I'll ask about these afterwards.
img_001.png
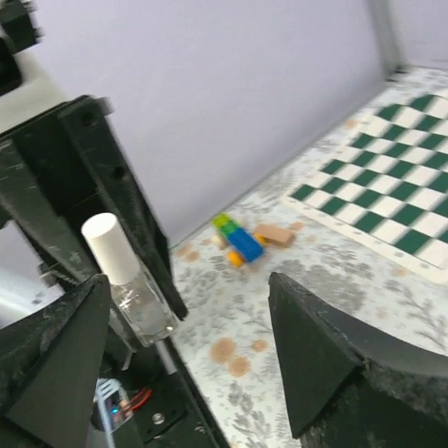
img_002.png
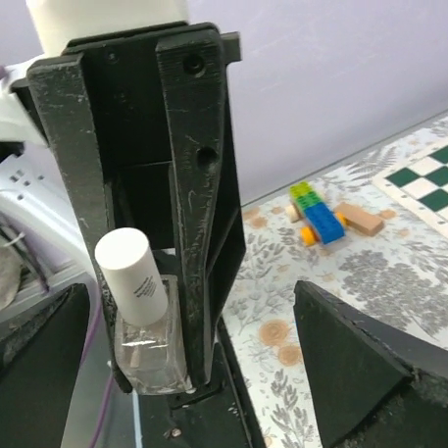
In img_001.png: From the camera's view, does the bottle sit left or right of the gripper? Left.
